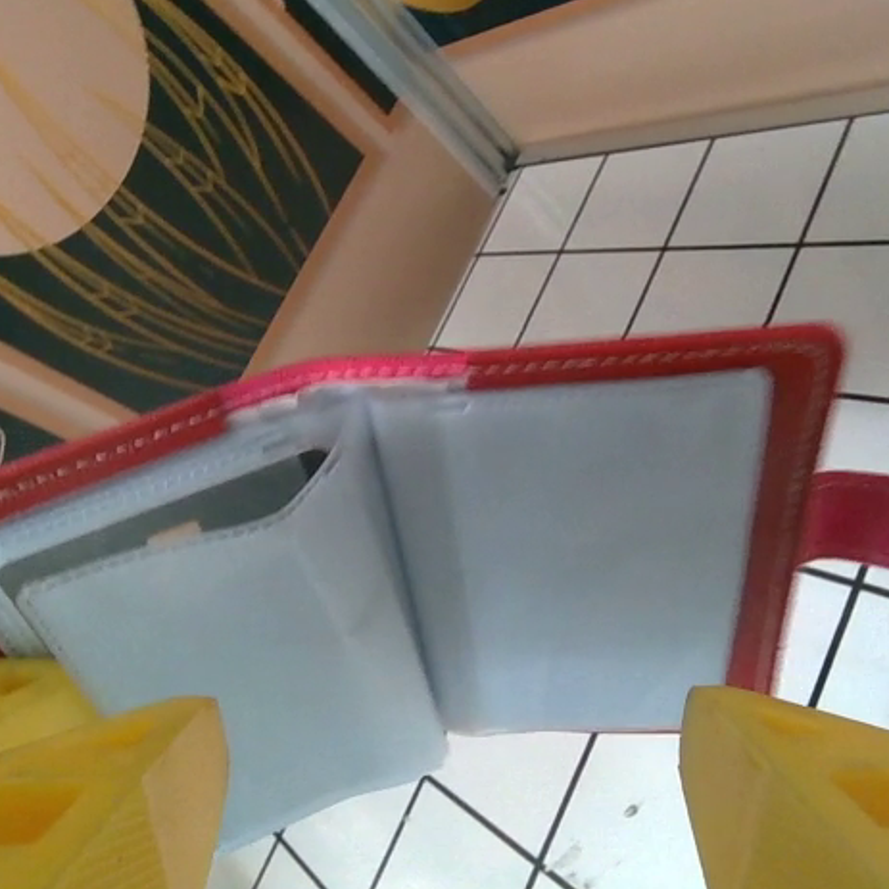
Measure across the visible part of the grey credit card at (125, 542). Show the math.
Actual span: about 5.0 cm
Opposite edges: (2, 587), (314, 474)
Span in the image = sqrt((314 - 2)^2 + (587 - 474)^2) = 332 px
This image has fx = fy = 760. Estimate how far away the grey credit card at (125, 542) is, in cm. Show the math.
Distance = focal length * actual span / span in the image = 760 * 5.0 / 332 = 11.4 cm
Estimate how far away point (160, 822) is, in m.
0.074
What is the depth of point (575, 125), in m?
0.696
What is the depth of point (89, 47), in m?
0.544
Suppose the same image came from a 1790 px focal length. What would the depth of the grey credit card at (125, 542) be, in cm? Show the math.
Distance = focal length * actual span / span in the image = 1790 * 5.0 / 332 = 27.0 cm
